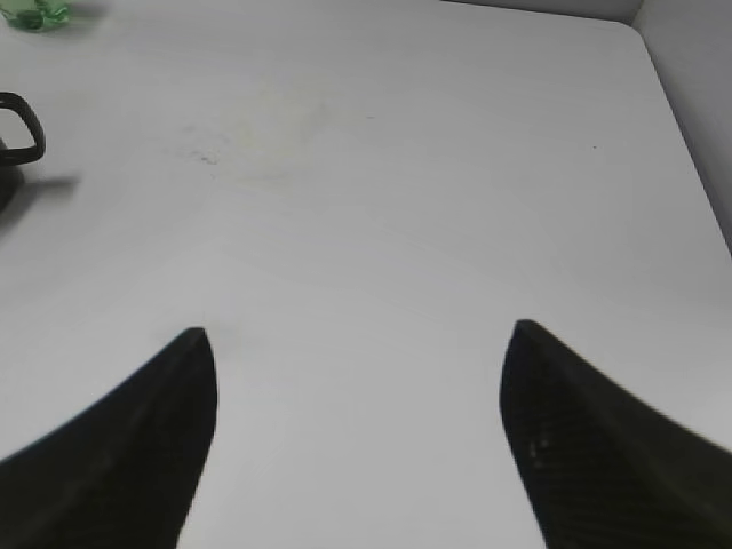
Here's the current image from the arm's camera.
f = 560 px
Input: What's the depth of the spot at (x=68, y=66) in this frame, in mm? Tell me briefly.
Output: The spot at (x=68, y=66) lies at roughly 499 mm from the camera.
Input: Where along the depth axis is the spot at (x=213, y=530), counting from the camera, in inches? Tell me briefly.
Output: The z-distance from the camera to the spot at (x=213, y=530) is 11.1 in.
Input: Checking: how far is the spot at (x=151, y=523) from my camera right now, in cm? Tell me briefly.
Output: Looking through the camera, the spot at (x=151, y=523) is about 8.7 cm away.
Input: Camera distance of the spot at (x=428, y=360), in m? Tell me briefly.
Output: The spot at (x=428, y=360) has a depth from the camera of 0.346 m.
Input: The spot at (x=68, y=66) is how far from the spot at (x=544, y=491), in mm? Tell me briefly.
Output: The real-world distance between the spot at (x=544, y=491) and the spot at (x=68, y=66) is approximately 538 mm.
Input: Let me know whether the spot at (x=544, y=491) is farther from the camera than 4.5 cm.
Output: yes
